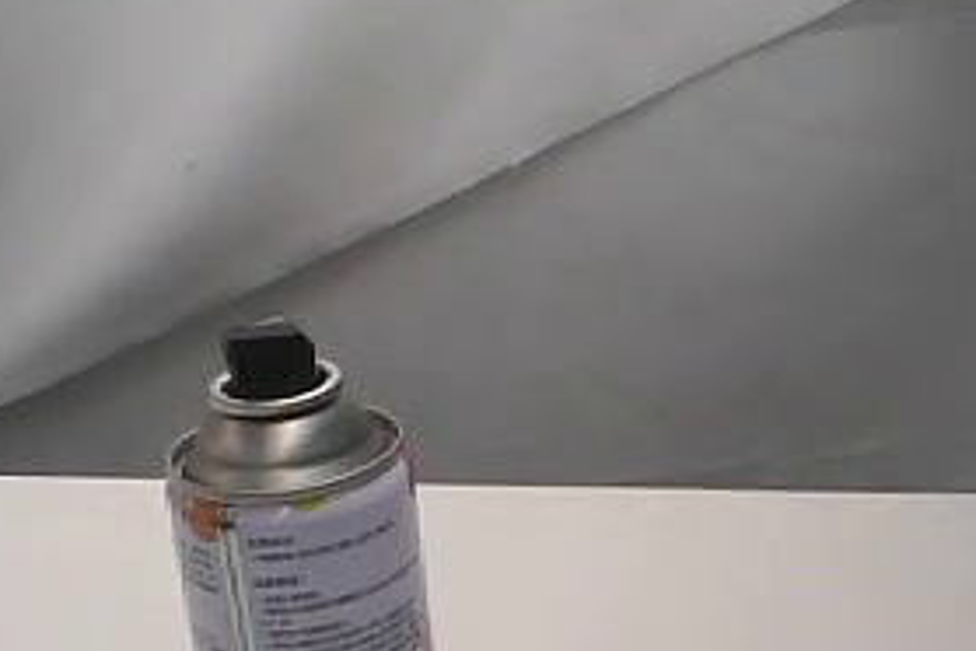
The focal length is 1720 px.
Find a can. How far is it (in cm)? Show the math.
Location: (288, 484)
Edges: (193, 647), (425, 614)
Size in pixels = √((425 − 193)² + (647 − 614)²) = 234 px
Actual size ≈ 6.0 cm
Distance from the camera = focal length × actual size ÷ size in pixels = 1720 × 6.0 ÷ 234 = 44.1 cm
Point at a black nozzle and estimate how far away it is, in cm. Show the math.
Location: (274, 365)
Edges: (225, 366), (315, 353)
Size in pixels = √((315 − 225)² + (366 − 353)²) = 91 px
Actual size ≈ 2.3 cm
Distance from the camera = focal length × actual size ÷ size in pixels = 1720 × 2.3 ÷ 91 = 43.5 cm
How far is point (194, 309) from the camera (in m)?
1.083
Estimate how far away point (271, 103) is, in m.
1.016
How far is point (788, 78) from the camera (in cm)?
99.3
